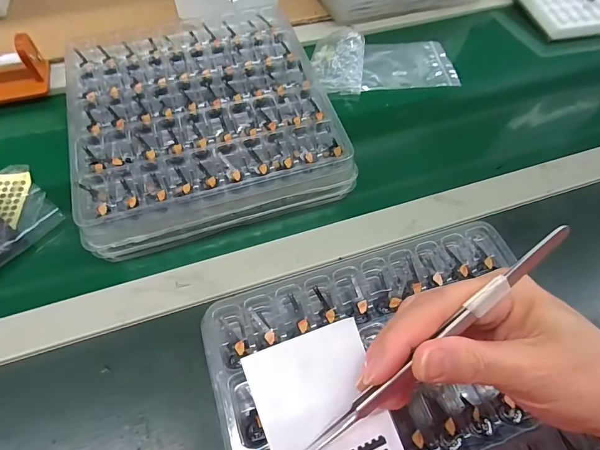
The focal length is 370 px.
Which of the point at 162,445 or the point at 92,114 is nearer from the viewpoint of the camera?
the point at 162,445

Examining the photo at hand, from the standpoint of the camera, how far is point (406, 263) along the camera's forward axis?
30.8 cm

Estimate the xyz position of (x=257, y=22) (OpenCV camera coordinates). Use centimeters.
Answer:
(-5.2, -24.5, 44.7)

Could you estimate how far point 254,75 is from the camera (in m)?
0.41

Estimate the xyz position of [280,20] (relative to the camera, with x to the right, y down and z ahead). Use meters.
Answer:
(-0.023, -0.246, 0.448)

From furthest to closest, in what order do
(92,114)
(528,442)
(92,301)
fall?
(92,114) > (92,301) > (528,442)

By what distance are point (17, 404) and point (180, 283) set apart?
0.15 m

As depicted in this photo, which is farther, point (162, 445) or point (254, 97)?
point (254, 97)

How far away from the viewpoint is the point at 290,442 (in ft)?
0.60

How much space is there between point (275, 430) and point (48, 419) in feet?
0.71

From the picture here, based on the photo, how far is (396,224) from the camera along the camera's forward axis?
0.38 metres

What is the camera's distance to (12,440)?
28.0 centimetres

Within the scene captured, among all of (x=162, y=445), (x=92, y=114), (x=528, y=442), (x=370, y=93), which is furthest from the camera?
(x=370, y=93)

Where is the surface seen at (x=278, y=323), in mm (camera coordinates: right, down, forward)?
(-17, 76, 285)

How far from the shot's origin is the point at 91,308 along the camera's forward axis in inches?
12.90

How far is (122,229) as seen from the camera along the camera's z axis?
32.8cm

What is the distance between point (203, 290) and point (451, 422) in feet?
0.73

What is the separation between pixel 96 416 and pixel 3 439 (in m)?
0.07

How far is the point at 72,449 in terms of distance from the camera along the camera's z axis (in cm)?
27.6

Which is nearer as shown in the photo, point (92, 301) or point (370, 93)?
point (92, 301)

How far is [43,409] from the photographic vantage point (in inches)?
11.39

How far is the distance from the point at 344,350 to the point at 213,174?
0.22 m

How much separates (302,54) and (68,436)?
0.42 meters
